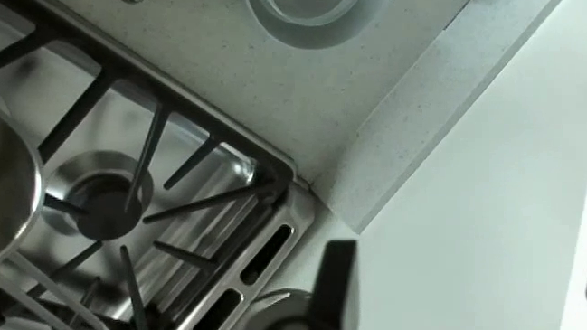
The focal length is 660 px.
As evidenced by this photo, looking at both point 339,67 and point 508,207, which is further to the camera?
point 339,67

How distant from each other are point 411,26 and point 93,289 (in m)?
0.48

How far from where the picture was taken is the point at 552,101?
29.36 inches

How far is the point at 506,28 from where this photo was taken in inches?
31.99

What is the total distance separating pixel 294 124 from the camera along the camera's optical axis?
81.8 centimetres

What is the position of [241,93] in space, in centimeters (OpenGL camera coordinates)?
(-5.5, 7.8, -75.5)

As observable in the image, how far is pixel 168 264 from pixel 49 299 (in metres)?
0.13

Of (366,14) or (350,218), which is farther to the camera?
(350,218)

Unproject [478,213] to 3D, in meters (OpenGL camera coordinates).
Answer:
(0.214, -0.056, -0.744)

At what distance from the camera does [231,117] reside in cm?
75.6

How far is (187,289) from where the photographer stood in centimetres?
84.5

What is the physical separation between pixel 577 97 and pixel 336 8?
0.30 meters

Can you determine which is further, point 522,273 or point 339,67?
point 339,67

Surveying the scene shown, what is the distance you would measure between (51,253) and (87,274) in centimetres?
4.4

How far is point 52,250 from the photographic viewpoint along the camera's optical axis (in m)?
0.78

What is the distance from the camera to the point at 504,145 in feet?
2.50

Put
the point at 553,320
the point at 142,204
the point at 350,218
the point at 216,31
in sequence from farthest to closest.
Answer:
the point at 350,218
the point at 142,204
the point at 216,31
the point at 553,320

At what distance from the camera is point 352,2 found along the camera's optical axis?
0.69 metres

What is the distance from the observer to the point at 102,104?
70.1 centimetres

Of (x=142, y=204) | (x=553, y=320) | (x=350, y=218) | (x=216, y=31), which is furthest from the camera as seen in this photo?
(x=350, y=218)

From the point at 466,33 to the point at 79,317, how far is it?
568 mm

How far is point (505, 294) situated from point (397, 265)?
144mm

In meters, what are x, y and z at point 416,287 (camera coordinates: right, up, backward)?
(0.142, -0.143, -0.753)
